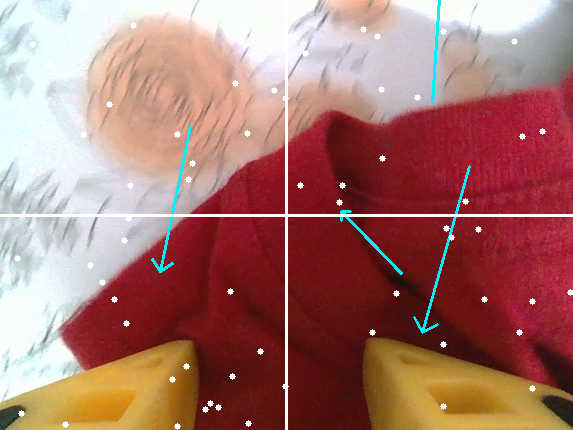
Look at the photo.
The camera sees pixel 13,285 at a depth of 0.10 m.
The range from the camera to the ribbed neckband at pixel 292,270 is 0.09 m.
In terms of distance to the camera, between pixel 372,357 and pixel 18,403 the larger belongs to pixel 372,357.
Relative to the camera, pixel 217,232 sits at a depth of 0.09 m.
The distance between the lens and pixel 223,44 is 0.10 m.
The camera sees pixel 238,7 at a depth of 0.10 m.
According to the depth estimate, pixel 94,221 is 0.10 m from the camera.
